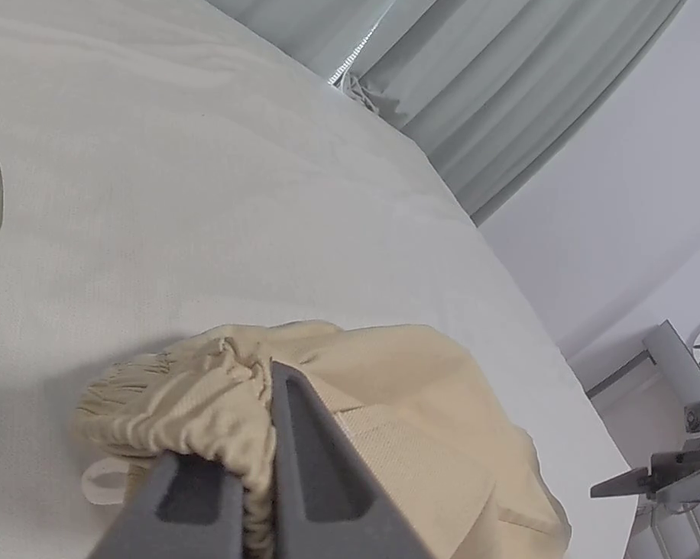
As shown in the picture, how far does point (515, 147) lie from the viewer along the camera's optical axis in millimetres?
1899

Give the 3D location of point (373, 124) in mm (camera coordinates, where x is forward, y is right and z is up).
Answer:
(1258, 91, 501)

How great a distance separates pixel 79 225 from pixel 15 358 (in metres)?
0.105

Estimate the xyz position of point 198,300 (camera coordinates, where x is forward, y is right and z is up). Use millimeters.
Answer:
(277, -107, -18)

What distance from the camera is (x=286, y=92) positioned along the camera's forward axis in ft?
2.564

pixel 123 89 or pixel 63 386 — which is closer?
pixel 63 386

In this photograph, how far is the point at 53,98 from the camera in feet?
0.817

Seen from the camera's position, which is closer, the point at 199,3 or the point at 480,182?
the point at 199,3

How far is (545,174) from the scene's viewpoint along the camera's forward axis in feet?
6.777

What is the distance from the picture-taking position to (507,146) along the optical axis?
1.862 meters

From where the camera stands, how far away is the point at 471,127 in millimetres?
1706

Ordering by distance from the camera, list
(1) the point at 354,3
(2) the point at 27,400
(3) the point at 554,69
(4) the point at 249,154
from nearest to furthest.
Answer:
(2) the point at 27,400 < (4) the point at 249,154 < (1) the point at 354,3 < (3) the point at 554,69

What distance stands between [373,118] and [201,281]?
122.2 cm

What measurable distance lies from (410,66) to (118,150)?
4.173 feet

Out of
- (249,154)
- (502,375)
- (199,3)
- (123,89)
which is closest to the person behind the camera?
(123,89)

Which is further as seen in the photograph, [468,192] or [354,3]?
[468,192]

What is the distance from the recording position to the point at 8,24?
0.232 m

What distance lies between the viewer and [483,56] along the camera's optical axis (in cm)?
143.2

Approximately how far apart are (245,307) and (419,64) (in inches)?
51.59

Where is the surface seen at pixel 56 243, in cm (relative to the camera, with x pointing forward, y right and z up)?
(20.3, -17.9, 1.3)

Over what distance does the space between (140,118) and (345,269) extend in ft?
0.929

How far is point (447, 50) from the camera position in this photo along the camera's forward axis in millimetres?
1292

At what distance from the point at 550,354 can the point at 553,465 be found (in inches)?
18.74
